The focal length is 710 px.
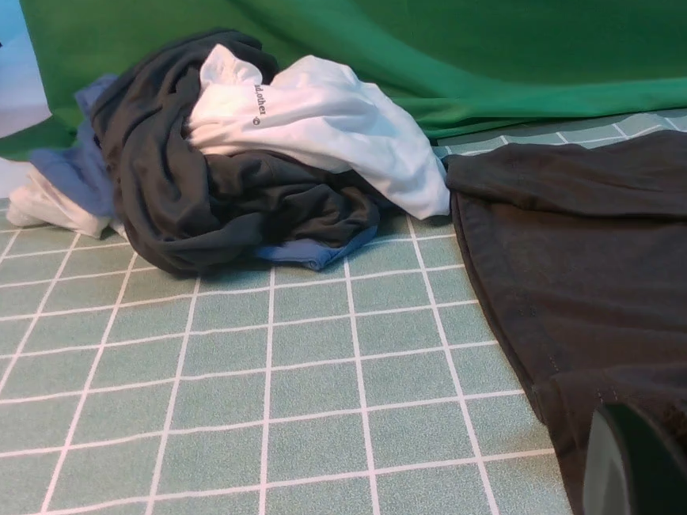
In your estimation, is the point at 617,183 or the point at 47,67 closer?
the point at 617,183

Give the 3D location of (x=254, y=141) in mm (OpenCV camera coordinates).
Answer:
(-54, -71, 439)

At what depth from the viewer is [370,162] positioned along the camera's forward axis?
0.452 metres

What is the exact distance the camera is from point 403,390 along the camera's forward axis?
0.350 meters

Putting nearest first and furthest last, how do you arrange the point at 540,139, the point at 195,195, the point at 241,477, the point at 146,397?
the point at 241,477 < the point at 146,397 < the point at 195,195 < the point at 540,139

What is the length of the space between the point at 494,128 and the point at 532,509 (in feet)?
1.246

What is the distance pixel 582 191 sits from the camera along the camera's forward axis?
49.2 centimetres

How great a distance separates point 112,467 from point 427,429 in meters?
0.143

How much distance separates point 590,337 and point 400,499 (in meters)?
0.141

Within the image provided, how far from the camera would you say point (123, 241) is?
50.5cm

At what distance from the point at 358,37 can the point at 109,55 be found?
8.02 inches

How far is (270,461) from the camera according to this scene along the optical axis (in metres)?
0.319

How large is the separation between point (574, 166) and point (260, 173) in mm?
237

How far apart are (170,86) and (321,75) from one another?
0.100 meters

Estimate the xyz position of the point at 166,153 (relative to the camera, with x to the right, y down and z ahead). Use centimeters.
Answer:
(-10.8, -6.4, 44.4)

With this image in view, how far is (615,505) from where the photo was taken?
93mm

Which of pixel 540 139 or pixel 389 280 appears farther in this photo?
pixel 540 139

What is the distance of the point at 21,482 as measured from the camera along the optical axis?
12.79 inches

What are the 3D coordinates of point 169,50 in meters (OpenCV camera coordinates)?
(-0.120, -0.144, 0.509)

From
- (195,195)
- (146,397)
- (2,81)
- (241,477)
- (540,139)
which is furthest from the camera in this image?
(2,81)

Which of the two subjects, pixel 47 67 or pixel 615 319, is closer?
pixel 615 319

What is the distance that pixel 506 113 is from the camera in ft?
1.933

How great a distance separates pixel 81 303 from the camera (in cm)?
44.4
